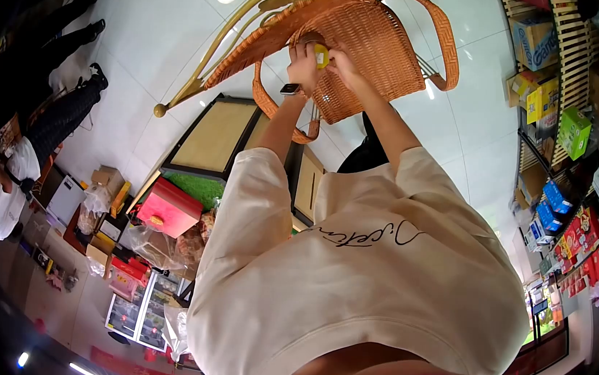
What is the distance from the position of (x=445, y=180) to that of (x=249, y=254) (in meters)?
0.286

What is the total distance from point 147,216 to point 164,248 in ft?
0.827

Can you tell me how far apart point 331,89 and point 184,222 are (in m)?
0.965

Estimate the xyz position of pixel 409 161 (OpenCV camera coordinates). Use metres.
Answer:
(0.163, -0.038, 0.301)

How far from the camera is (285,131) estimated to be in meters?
0.435

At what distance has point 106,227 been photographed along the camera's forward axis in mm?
1892

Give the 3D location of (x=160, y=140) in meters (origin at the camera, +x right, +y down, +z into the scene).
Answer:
(-1.156, -0.375, 1.556)

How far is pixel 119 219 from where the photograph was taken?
2.103m

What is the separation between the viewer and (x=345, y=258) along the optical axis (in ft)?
0.734

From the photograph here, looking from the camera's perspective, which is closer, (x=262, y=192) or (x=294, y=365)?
(x=294, y=365)

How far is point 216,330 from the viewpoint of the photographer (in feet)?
0.574

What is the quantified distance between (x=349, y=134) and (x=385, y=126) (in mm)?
1062

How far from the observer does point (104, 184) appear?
1.800 m

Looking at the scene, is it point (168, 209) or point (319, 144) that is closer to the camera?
point (168, 209)

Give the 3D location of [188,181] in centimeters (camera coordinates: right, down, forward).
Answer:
(-53.2, -2.6, 96.7)

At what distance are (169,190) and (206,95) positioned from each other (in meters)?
0.721

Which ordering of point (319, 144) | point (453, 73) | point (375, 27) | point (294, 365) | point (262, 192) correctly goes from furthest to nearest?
point (319, 144) → point (375, 27) → point (453, 73) → point (262, 192) → point (294, 365)

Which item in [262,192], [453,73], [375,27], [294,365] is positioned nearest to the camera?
[294,365]

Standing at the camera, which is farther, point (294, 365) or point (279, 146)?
point (279, 146)

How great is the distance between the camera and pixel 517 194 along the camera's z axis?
1.383 m

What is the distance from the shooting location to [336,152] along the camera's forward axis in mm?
1468

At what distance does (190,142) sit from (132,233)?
1.072 m

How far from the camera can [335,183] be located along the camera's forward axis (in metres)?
0.633
